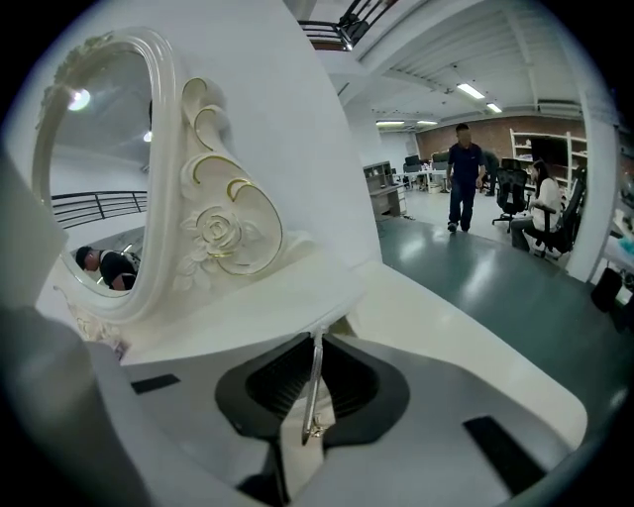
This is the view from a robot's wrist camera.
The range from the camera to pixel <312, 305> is 146 mm.
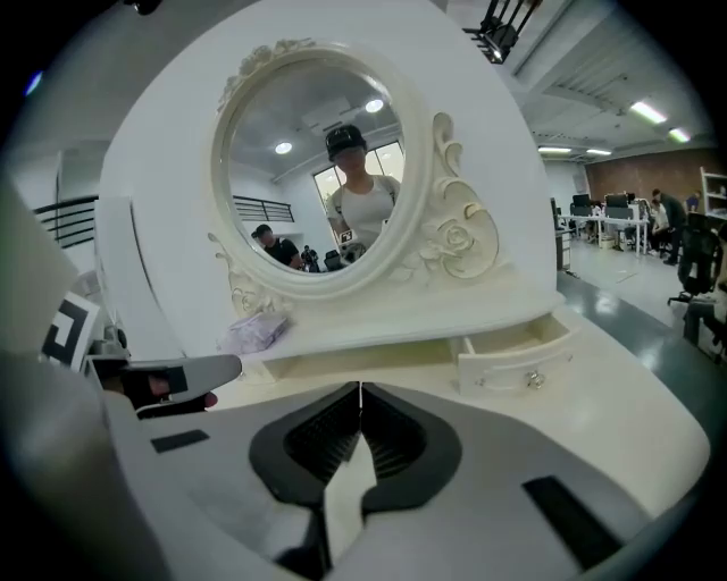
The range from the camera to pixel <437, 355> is 289 mm.
